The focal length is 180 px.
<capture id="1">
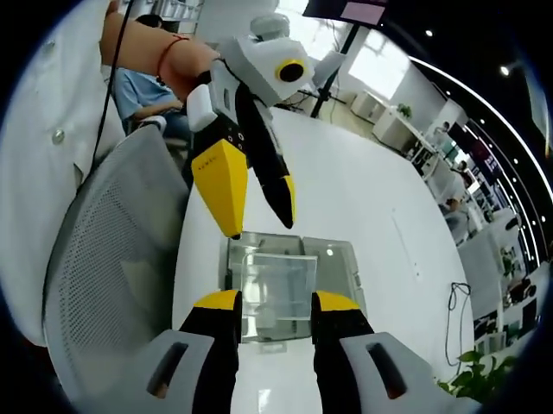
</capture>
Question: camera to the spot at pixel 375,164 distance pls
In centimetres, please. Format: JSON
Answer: {"estimate_cm": 68.3}

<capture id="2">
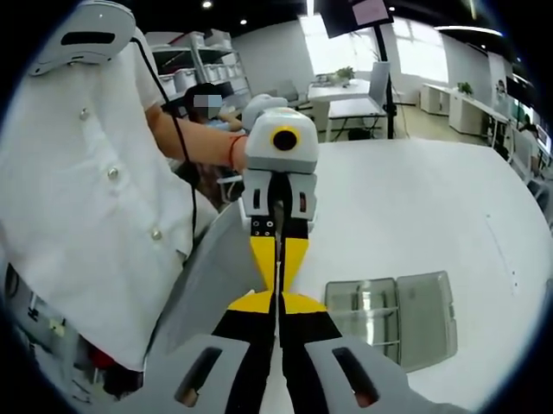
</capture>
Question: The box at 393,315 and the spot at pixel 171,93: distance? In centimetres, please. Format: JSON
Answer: {"estimate_cm": 205.7}

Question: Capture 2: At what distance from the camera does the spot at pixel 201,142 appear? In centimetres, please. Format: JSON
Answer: {"estimate_cm": 26.9}

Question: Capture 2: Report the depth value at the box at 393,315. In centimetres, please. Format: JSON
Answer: {"estimate_cm": 20.8}

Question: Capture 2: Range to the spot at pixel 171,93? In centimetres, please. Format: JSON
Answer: {"estimate_cm": 126.4}

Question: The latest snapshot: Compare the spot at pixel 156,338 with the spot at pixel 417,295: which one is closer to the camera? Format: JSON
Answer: {"estimate": "spot at pixel 156,338"}

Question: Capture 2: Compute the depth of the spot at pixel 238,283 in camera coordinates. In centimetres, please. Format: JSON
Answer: {"estimate_cm": 29.0}

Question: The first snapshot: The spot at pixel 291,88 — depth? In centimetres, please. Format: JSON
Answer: {"estimate_cm": 14.6}

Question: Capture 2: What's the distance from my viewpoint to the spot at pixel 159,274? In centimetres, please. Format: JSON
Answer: {"estimate_cm": 17.2}

